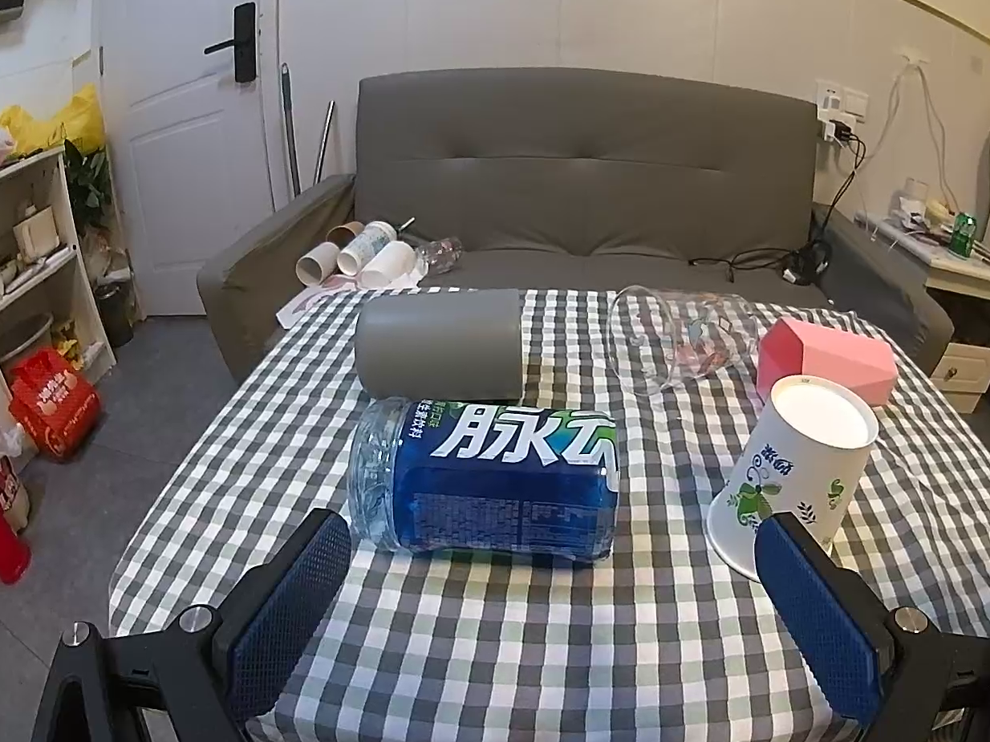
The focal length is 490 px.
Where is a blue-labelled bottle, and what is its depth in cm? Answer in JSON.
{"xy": [489, 484], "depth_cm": 18.2}
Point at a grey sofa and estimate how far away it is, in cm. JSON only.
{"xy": [586, 179], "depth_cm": 108.7}
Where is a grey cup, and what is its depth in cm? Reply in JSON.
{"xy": [441, 343], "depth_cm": 28.2}
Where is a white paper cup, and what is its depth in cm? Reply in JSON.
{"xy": [794, 480], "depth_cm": 18.2}
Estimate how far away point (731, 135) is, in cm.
102.3
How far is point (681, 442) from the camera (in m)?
0.291
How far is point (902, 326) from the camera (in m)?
0.751
